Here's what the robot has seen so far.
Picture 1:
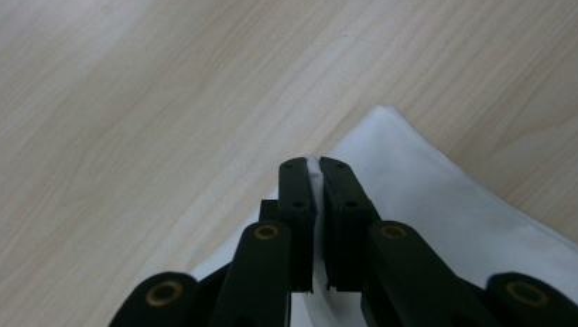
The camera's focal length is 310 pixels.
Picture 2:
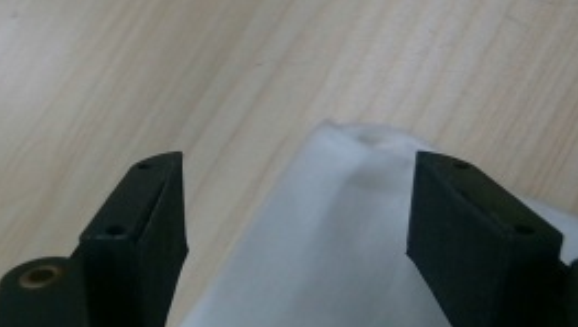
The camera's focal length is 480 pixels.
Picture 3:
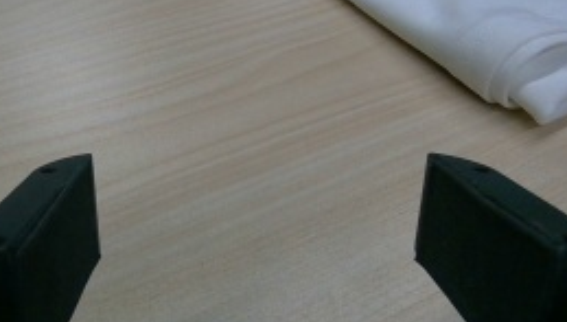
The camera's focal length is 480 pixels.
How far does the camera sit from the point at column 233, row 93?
That's 7.5 inches.
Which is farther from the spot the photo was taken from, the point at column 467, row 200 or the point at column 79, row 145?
The point at column 79, row 145 is further away.
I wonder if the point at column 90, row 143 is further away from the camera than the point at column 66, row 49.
Nope.
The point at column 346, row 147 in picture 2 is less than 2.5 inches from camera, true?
Nope.
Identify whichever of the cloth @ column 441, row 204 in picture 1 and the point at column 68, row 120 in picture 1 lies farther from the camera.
My answer is the point at column 68, row 120 in picture 1.
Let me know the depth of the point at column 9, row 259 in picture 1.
It's roughly 7.8 inches from the lens.
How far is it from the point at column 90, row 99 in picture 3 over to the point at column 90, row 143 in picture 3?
Somewhere around 1.0 inches.
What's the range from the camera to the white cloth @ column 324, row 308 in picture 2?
About 5.7 inches from the camera.
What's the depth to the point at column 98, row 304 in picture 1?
That's 7.4 inches.
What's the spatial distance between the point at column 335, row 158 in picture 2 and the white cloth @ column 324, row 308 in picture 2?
roughly 1.8 inches
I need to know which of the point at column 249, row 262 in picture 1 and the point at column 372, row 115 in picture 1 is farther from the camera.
The point at column 372, row 115 in picture 1 is farther.
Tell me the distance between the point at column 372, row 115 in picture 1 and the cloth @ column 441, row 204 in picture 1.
Just about 2.5 inches.
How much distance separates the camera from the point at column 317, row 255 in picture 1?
The depth is 3.5 inches.
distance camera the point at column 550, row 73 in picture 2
5.8 inches from the camera.
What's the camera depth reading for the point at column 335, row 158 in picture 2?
The point at column 335, row 158 in picture 2 sits about 6.2 inches away.
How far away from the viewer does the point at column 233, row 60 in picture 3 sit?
It's roughly 8.2 inches from the lens.
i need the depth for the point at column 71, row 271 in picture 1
Somewhere near 7.6 inches.
